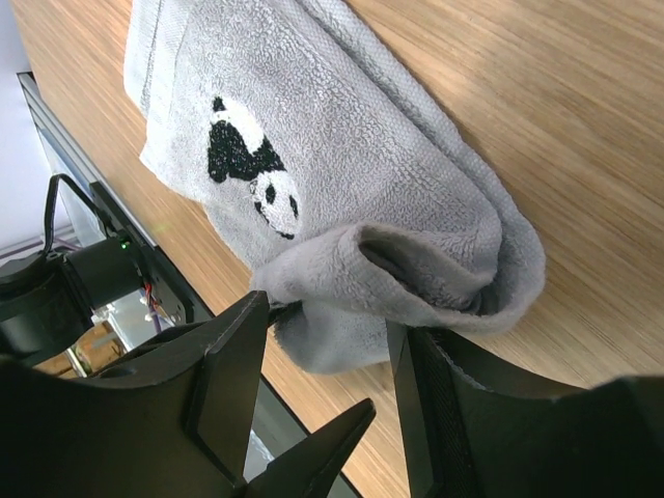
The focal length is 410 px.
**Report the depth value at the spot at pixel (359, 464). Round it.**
28 cm

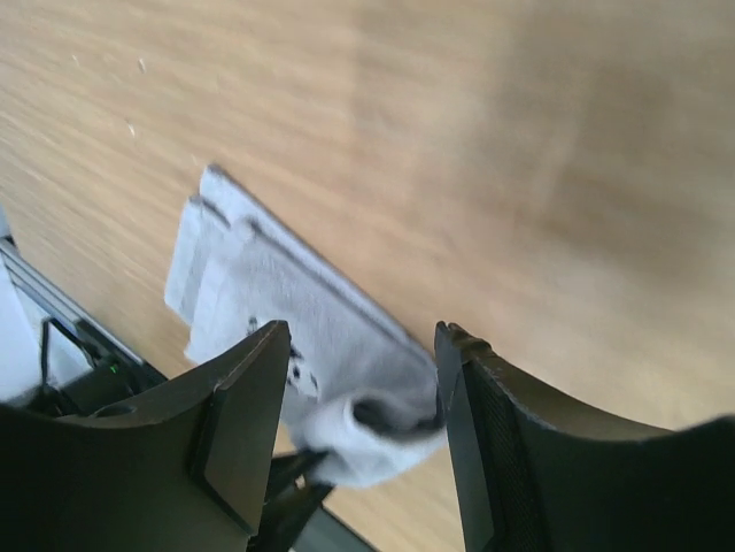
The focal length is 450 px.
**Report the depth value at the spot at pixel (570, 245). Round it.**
16 cm

